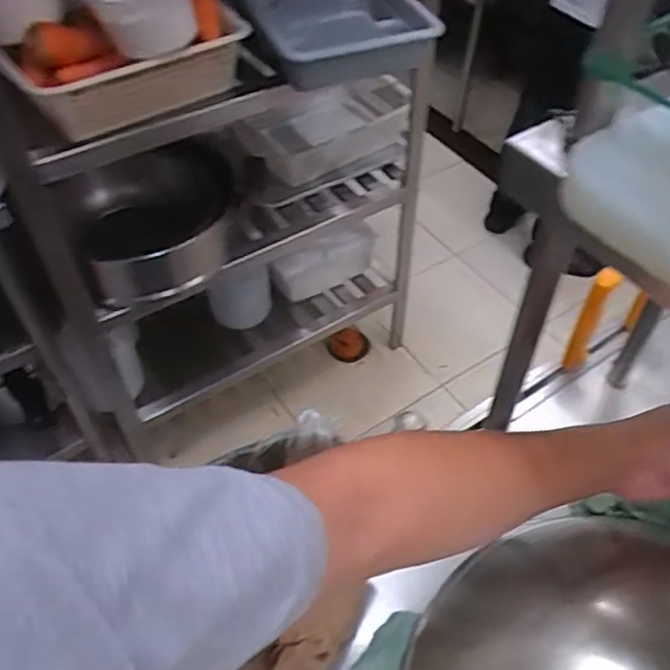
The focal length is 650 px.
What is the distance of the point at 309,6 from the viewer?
48.25 inches

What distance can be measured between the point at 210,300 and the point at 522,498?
1.356 meters

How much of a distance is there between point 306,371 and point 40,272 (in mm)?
965

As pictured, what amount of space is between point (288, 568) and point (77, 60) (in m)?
0.913

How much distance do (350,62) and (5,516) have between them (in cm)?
104.2

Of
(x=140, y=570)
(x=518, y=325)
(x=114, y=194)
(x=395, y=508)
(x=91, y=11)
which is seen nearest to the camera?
(x=140, y=570)

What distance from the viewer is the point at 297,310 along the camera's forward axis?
1.760 m

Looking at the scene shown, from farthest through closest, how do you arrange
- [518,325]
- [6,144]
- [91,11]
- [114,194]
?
[114,194] > [6,144] > [91,11] > [518,325]

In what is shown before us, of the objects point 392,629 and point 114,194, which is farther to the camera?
point 114,194

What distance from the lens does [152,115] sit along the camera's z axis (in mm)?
1052

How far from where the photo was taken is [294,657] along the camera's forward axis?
549mm

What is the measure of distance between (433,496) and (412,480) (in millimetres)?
20

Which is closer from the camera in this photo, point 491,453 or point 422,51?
point 491,453

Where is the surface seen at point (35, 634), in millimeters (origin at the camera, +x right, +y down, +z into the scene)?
(-91, 92, 203)

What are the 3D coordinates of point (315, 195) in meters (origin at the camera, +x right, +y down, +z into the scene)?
(-0.042, -0.324, 1.552)

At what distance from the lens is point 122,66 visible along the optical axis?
3.224 feet

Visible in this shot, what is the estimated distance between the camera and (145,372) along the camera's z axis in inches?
63.93

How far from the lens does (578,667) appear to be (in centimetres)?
49.7

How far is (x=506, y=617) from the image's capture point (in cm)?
54.3

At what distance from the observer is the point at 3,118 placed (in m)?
1.014

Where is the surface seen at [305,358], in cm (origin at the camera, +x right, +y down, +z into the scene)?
(-8.8, 7.4, 200.7)

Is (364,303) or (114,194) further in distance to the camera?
(364,303)

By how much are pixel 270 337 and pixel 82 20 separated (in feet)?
2.946
